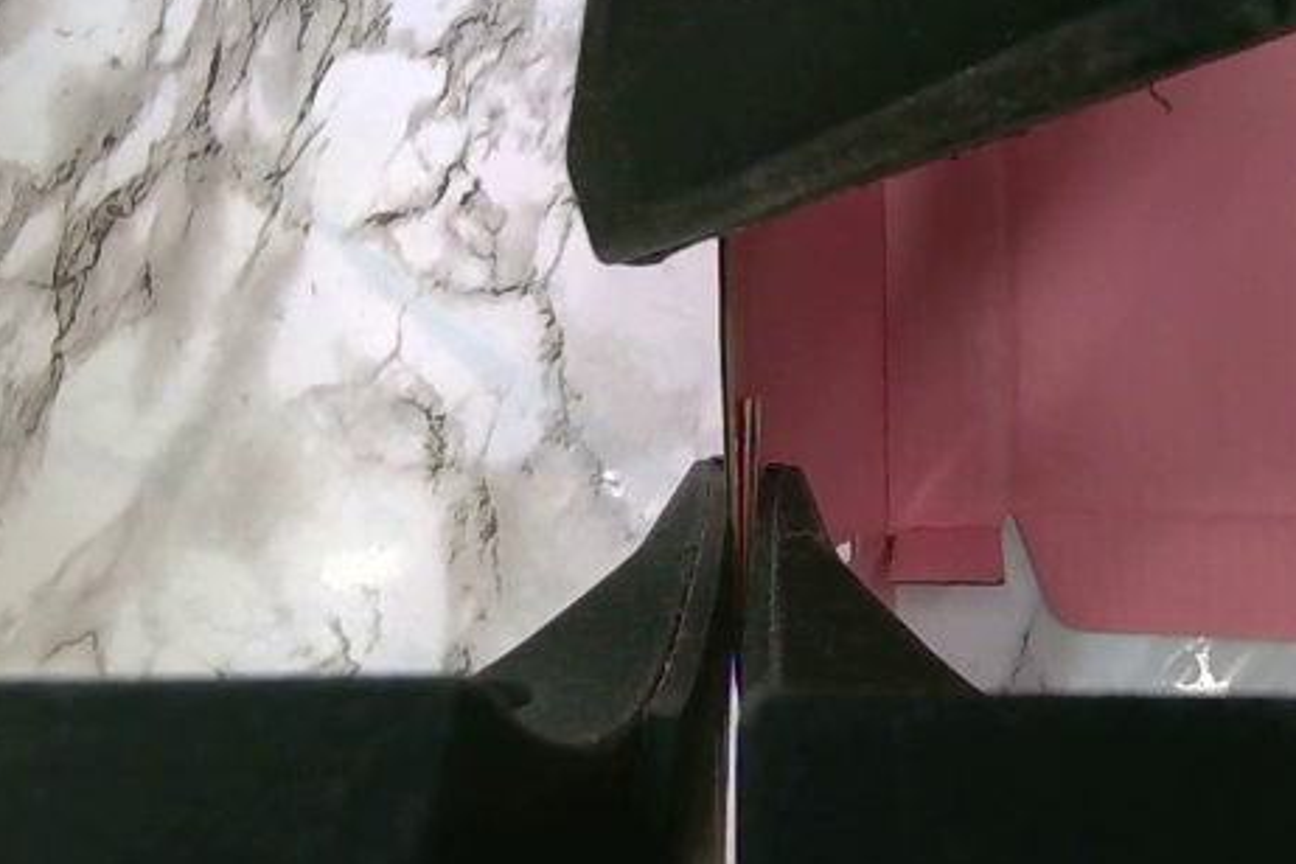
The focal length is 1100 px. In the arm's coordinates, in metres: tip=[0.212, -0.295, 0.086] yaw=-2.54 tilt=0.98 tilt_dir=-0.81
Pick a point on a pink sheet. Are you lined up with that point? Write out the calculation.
Pink sheet: pixel (1255, 326)
Going straight down, the gripper lands at: (845, 479)
Offset right in the picture ≈ 0.077 m
Offset up in the picture ≈ 0.029 m
Picture right, in the arm's axes = (cos(yaw), sin(yaw)) = (cos(-2.54), sin(-2.54)) = (-0.824, -0.566)
Picture up, in the arm's axes = (-sin(yaw), cos(yaw)) = (0.566, -0.824)
Move = offset right × picture right + offset up × picture up = 0.077 × (-0.824, -0.566) + 0.029 × (0.566, -0.824) = (-0.047, -0.067) m
Target = tip + move = (0.212, -0.295) + (-0.047, -0.067) = (0.165, -0.362) m
Length of the move = √((-0.047)² + (-0.067)²) = 0.082 m
Lined up (within 0.02 m)? 0.082 ≥ 0.02, so no
